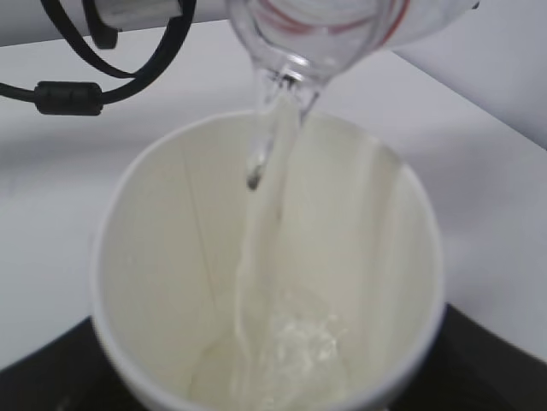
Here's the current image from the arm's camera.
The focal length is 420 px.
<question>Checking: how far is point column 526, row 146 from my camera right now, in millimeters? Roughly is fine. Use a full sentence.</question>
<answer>From where the picture was taken, point column 526, row 146 is about 380 mm away.</answer>
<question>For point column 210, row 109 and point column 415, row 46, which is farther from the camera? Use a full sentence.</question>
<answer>As for point column 210, row 109 and point column 415, row 46, the farther away is point column 415, row 46.</answer>
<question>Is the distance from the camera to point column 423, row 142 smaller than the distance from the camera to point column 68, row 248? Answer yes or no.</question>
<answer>No</answer>
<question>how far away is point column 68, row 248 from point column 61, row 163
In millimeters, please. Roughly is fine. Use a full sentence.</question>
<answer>A string stretched from point column 61, row 163 to point column 68, row 248 would measure 112 mm.</answer>
